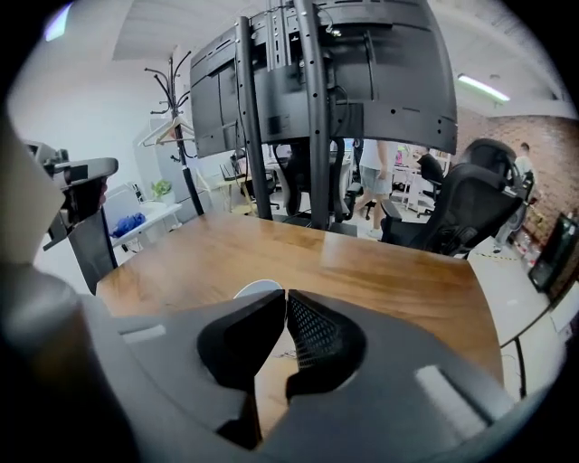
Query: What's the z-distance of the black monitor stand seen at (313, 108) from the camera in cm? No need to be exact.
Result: About 26cm.
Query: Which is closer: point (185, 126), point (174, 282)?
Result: Point (174, 282).
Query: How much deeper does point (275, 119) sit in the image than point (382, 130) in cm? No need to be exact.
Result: About 10cm.
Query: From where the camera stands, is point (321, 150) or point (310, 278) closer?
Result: Point (310, 278).
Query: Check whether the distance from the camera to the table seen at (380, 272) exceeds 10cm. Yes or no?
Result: Yes.
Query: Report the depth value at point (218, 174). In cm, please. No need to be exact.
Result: About 172cm.
